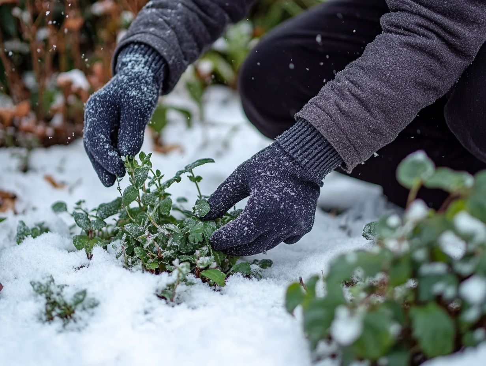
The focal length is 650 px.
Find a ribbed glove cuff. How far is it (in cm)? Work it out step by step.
Pixel: (310, 148)
Edges: (287, 129), (334, 168)
Apparent size = √((334 - 287)² + (168 - 129)²) = 61 px
Physical size ≈ 8.0 cm
Distance from the camera = focal length · physical size / apparent size = 650 · 8.0 / 61 = 85.2 cm
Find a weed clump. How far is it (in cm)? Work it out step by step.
Pixel: (159, 228)
Edges: (56, 202), (266, 267)
Apparent size = √((266 - 56)² + (267 - 202)²) = 220 px
Physical size ≈ 29.0 cm
Distance from the camera = focal length · physical size / apparent size = 650 · 29.0 / 220 = 85.7 cm
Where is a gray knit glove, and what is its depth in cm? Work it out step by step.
Pixel: (122, 110)
Edges: (98, 175), (148, 46)
Apparent size = √((148 - 98)² + (175 - 46)²) = 138 px
Physical size ≈ 20.4 cm
Distance from the camera = focal length · physical size / apparent size = 650 · 20.4 / 138 = 96.1 cm
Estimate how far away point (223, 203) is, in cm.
88.0
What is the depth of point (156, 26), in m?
1.014
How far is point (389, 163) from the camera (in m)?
1.071
